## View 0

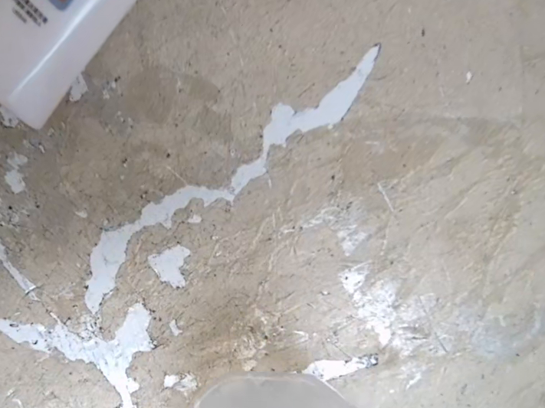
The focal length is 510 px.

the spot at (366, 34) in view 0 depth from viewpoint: 8.3 in.
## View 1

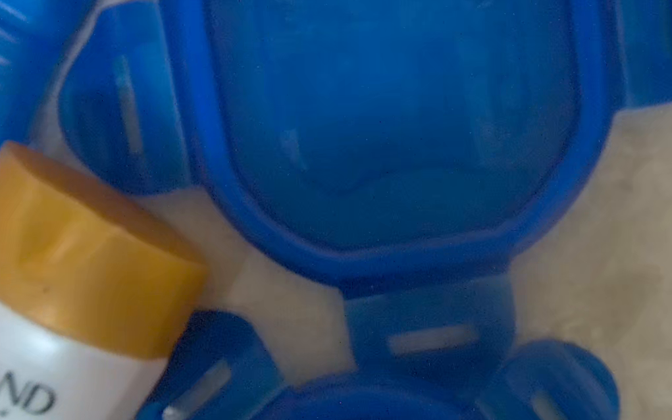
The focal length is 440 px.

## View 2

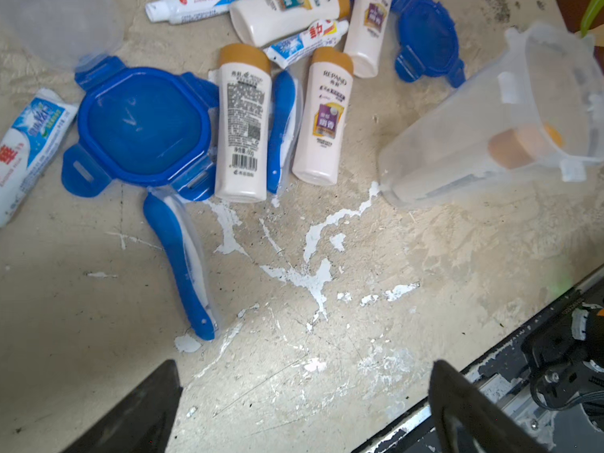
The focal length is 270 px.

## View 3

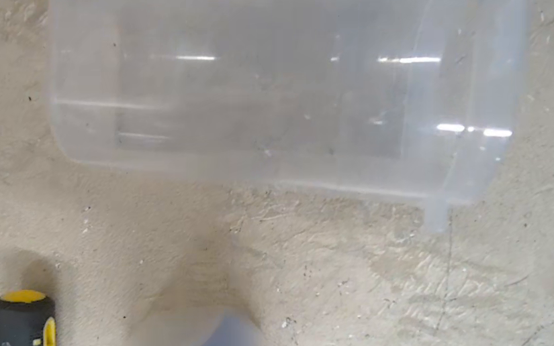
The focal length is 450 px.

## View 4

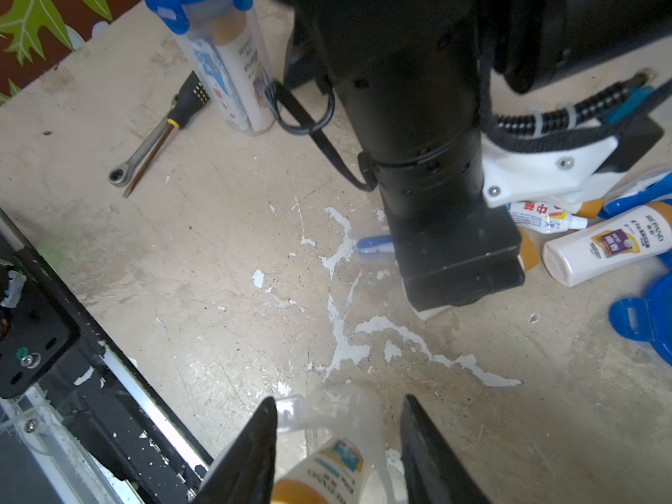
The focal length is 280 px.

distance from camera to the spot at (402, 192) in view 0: 8.6 in.
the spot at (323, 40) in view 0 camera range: 8.2 in.
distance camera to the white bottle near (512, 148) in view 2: 6.0 in.
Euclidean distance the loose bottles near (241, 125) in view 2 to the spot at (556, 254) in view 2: 15.9 in.
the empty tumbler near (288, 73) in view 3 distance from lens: 5.5 in.
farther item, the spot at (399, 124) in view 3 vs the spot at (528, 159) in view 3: The spot at (528, 159) in view 3.
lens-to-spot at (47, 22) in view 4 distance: 16.6 in.
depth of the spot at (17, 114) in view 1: 3.6 in.
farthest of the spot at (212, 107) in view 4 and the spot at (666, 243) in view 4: The spot at (212, 107) in view 4.
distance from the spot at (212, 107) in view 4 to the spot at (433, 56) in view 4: 13.8 in.
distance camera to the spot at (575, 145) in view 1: 3.2 in.
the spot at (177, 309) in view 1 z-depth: 3.3 in.
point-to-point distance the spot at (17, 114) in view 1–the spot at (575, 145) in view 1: 4.1 in.
